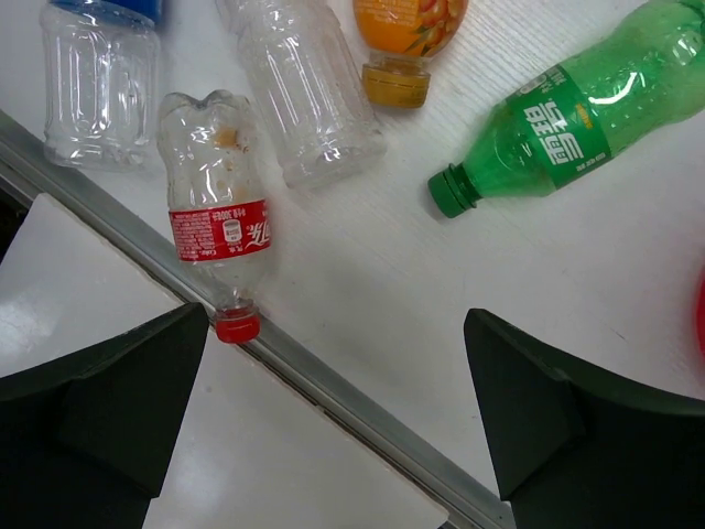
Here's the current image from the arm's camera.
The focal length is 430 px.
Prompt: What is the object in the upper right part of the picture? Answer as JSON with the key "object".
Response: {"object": "green plastic bottle"}

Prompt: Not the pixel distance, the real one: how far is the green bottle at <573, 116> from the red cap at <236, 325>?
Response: 23.9 centimeters.

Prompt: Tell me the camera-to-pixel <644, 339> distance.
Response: 29.4 centimeters.

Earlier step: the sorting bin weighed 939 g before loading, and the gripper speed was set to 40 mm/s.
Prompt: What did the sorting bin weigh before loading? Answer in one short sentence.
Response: The sorting bin weighed 939 g before loading.

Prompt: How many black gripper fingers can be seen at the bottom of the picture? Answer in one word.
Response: Two

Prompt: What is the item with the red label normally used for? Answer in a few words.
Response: Holding a soft drink

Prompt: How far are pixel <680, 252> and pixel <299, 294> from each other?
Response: 25.9 centimeters.

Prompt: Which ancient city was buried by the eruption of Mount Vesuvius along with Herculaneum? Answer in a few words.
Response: Pompeii

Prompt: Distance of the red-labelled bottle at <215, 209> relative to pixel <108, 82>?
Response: 12.0 centimeters.

